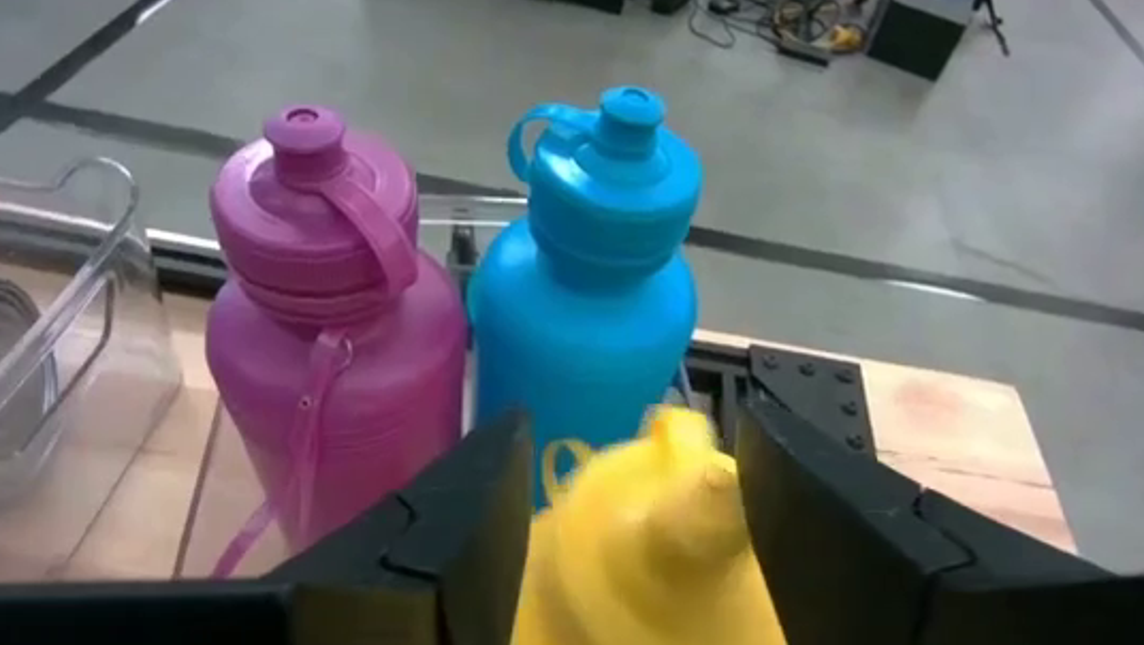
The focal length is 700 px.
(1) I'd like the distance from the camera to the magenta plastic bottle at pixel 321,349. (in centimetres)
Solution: approx. 18 centimetres
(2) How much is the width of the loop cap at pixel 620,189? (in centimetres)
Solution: approx. 5 centimetres
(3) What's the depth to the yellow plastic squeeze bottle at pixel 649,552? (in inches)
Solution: approx. 4 inches
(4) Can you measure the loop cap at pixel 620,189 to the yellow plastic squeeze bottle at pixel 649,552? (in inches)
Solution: approx. 4 inches
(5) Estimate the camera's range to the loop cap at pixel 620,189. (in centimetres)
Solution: approx. 18 centimetres
